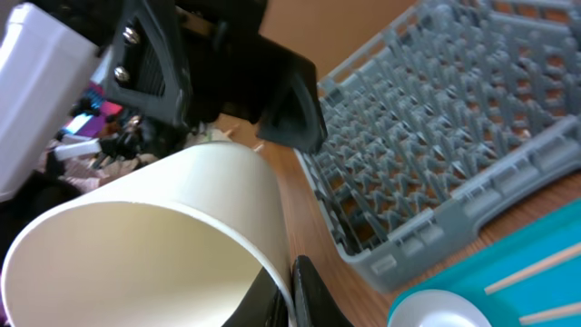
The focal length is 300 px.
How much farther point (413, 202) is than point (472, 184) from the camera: 133 mm.
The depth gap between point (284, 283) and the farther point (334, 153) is 606 mm.
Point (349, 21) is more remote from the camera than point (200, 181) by 707 mm.
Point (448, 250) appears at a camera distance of 413 mm.
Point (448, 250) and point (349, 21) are 629 mm apart.
